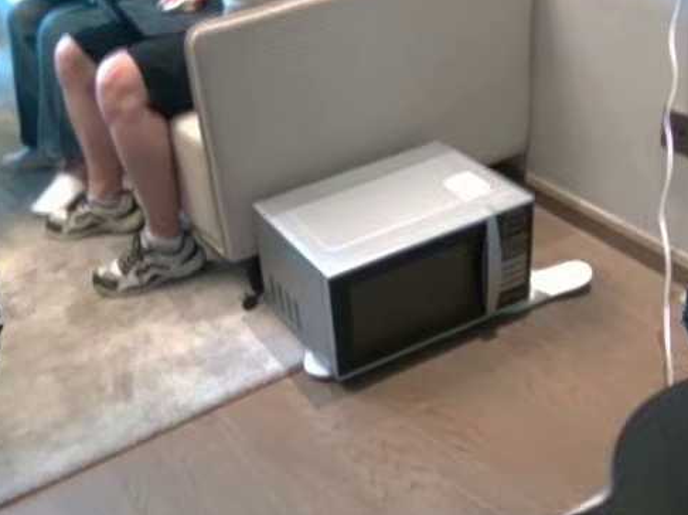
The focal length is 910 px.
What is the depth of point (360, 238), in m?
1.738
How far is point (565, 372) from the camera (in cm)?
174.3
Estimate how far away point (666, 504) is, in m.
0.261
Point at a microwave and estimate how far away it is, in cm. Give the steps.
Pixel: (392, 242)
Edges: (268, 302), (532, 209)
Size in pixels = sqrt((532 - 268)^2 + (302 - 209)^2) = 280 px
Real size: about 56.9 cm
Depth = focal length * real size / size in pixels = 910 * 56.9 / 280 = 184.9 cm
